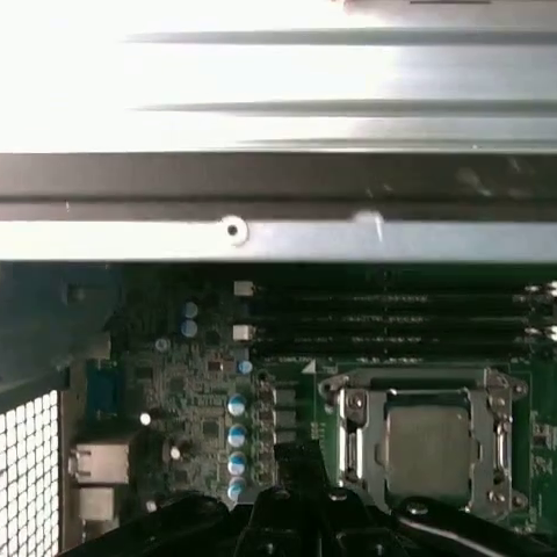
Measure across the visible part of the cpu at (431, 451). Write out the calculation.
Actual size ≈ 4.2 cm
Endpoints: (385, 448), (472, 455)
Size in pixels = √((472 − 385)² + (455 − 448)²) = 87 px
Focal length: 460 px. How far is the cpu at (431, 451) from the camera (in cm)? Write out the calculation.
Depth = focal length × actual size ÷ size in pixels = 460 × 4.2 ÷ 87 = 22.2 cm
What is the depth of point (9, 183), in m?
0.08
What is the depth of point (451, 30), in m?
0.25
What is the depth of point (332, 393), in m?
0.23
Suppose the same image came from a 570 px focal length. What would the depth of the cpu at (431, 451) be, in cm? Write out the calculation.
Depth = focal length × actual size ÷ size in pixels = 570 × 4.2 ÷ 87 = 27.5 cm
